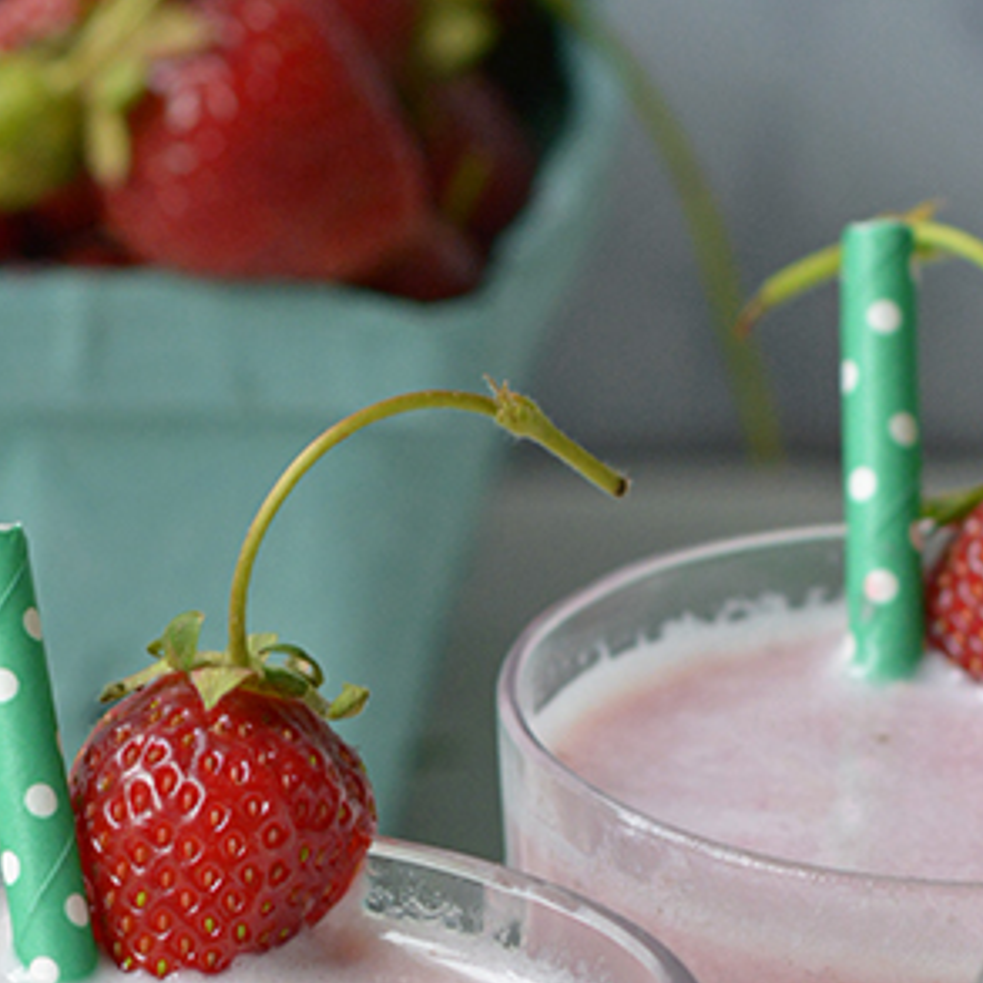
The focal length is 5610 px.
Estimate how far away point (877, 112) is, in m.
0.79
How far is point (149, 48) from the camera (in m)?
0.62
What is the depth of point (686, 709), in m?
0.46
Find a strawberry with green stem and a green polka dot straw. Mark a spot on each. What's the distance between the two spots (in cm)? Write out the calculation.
Strawberry with green stem: at (149, 21), depth ≈ 62.0 cm
Green polka dot straw: at (880, 447), depth ≈ 45.8 cm
Gap in the image plane ≈ 8.8 cm
Depth gap = 62.0 - 45.8 = 16.2 cm
Distance = √(gap in the image plane² + depth gap²) = √(8.8² + 16.2²) = 18.4 cm
